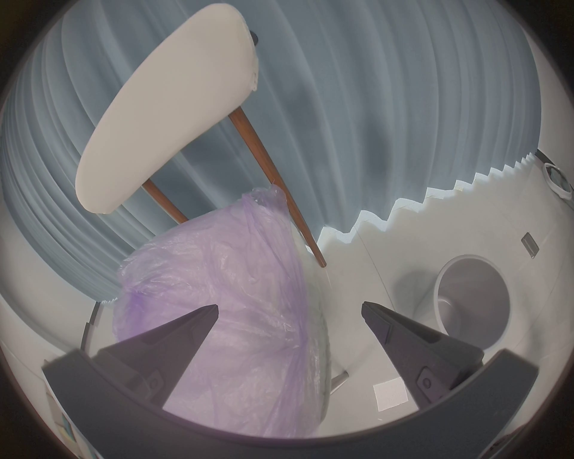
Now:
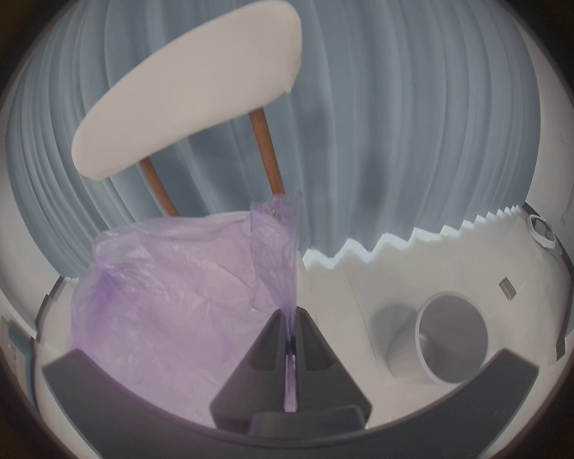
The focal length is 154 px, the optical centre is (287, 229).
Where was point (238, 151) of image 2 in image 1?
[232, 148]
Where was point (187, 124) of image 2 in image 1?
[175, 141]
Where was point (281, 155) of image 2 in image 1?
[275, 143]
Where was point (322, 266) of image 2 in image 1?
[339, 241]
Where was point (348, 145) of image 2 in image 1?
[340, 116]
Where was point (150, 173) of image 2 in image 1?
[154, 192]
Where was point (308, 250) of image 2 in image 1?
[323, 228]
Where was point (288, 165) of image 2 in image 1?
[284, 150]
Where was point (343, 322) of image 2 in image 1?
[366, 293]
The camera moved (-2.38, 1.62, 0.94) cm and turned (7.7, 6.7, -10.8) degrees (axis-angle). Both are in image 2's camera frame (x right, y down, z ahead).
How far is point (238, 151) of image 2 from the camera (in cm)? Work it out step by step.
Match in image 1: (232, 148)
Lens distortion: too large to triangulate
Depth ≈ 42.5 cm
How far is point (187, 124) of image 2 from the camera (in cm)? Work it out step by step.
Match in image 1: (175, 141)
Lens distortion: too large to triangulate
Depth ≈ 20.5 cm
